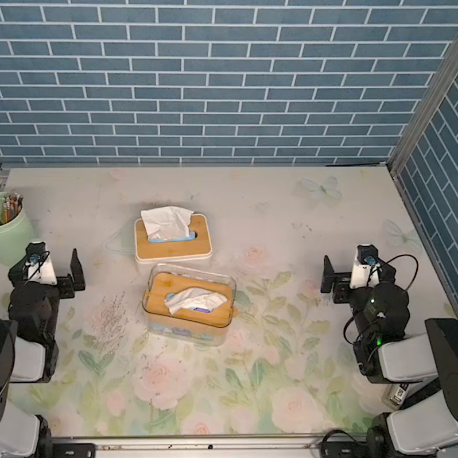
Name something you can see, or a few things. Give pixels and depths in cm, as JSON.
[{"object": "pens in cup", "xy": [11, 205], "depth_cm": 90.6}]
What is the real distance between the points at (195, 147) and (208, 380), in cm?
63.5
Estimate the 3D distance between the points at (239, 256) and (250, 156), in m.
0.355
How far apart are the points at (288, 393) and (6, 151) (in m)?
0.976
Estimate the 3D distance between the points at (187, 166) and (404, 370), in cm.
79.9
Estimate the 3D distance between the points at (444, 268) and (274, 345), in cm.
51.5
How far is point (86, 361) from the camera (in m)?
0.872
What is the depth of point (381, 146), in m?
1.228
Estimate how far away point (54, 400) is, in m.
0.828
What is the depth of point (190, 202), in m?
1.148
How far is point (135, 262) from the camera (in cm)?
96.9
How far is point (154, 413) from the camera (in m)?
0.813
